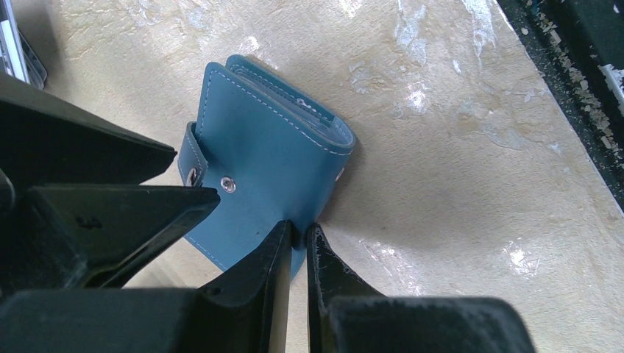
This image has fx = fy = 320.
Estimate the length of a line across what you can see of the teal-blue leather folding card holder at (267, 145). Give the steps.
Physical size ≈ 7.6 cm
Edge pixels: (183, 141), (325, 204)
Apparent size = √((325 − 183)² + (204 − 141)²) = 155 px
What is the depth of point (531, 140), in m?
0.113
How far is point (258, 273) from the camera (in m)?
0.087
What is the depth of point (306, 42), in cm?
13.5
